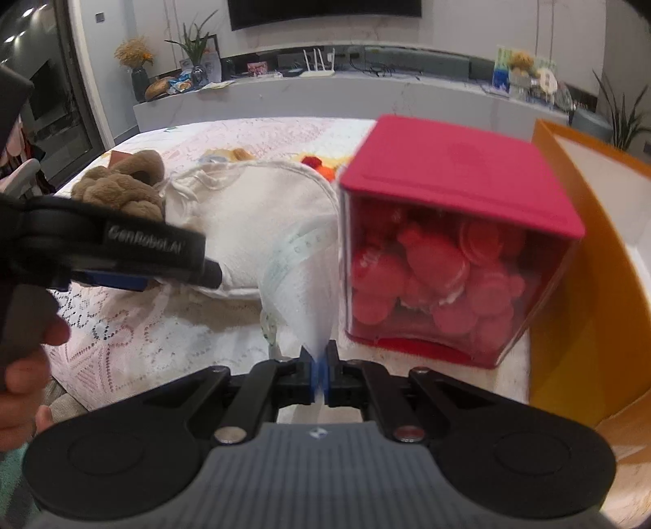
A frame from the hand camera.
### Compared with pixel (283, 97), is pixel (438, 115) farther from the camera? (yes/no)
no

### nearer the camera? pixel (307, 25) or pixel (143, 212)
pixel (143, 212)

### Which is at a greater distance from the camera, pixel (126, 149) or pixel (439, 157)?
pixel (126, 149)

### What's the spatial distance between pixel (126, 149) and pixel (143, 212)?
approx. 55.2cm

